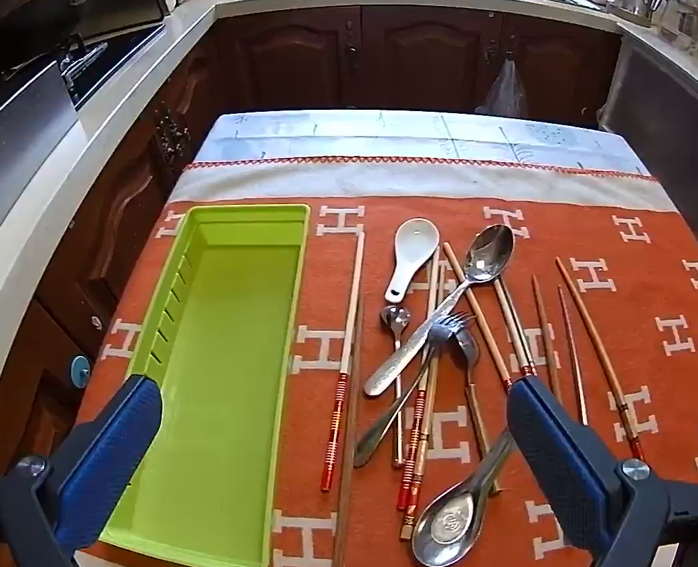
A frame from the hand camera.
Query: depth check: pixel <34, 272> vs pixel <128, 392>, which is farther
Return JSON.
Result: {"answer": "pixel <34, 272>"}
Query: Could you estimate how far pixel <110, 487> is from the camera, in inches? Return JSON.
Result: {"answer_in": 2.9}
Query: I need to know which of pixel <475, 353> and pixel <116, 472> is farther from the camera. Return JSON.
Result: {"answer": "pixel <475, 353>"}
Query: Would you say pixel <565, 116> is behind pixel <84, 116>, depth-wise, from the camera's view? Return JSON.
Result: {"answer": true}
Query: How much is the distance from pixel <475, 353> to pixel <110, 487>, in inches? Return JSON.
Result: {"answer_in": 11.1}
